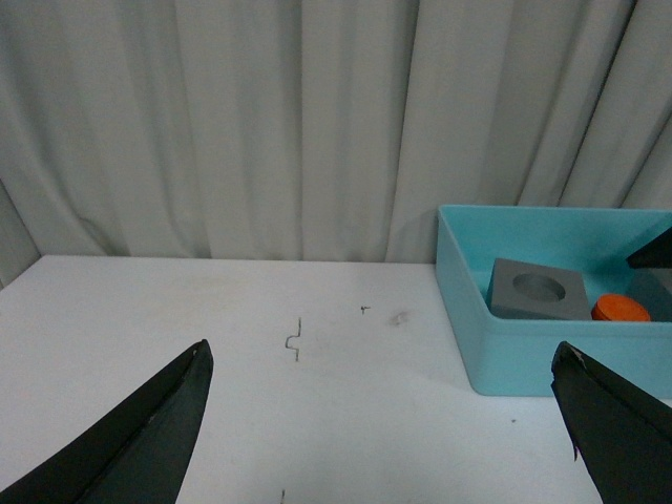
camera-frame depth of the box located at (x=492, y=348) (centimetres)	37.1
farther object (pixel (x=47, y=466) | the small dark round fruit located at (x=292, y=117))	Not found
